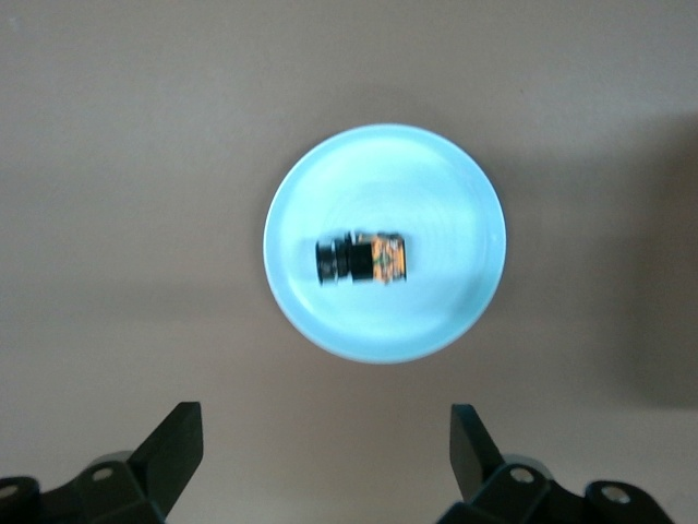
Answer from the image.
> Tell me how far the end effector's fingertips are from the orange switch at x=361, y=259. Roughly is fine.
17 centimetres
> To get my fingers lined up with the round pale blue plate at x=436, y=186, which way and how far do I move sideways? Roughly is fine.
right 8 centimetres
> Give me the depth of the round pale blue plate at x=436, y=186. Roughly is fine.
33 centimetres
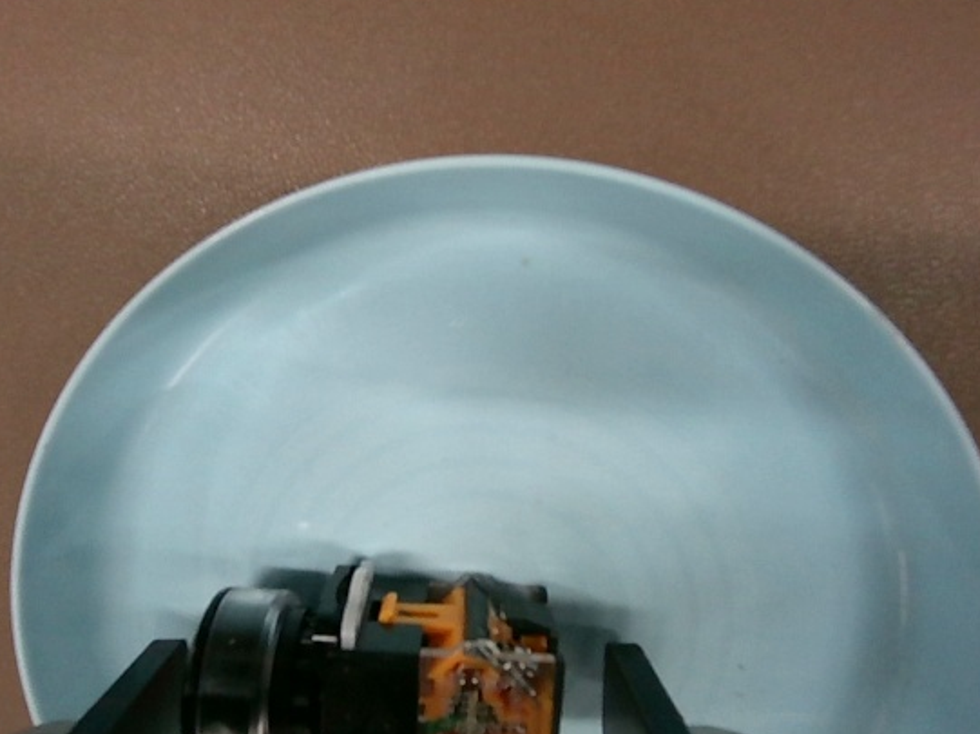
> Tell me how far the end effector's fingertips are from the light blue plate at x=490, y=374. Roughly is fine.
8 centimetres
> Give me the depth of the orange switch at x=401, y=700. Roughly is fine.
12 centimetres
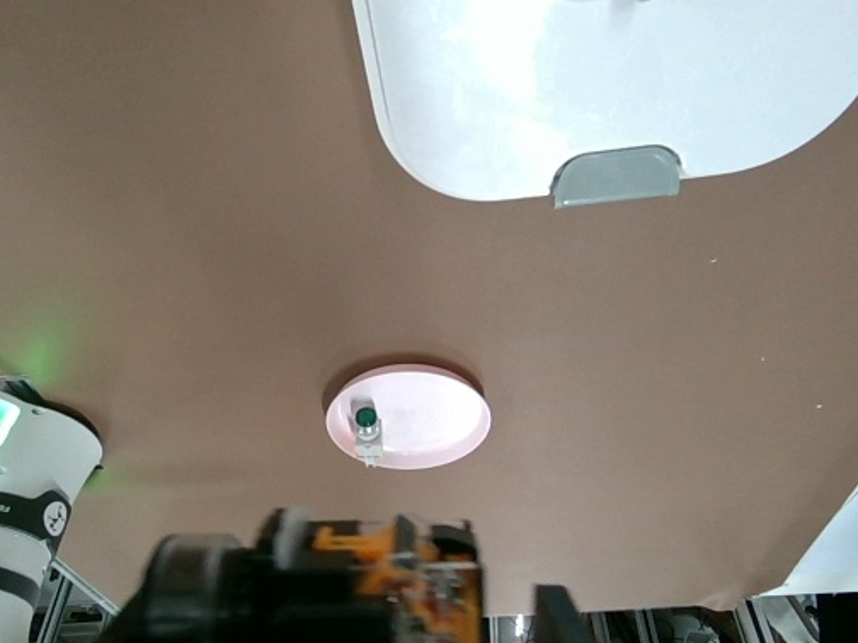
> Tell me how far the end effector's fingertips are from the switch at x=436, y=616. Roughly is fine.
4 centimetres
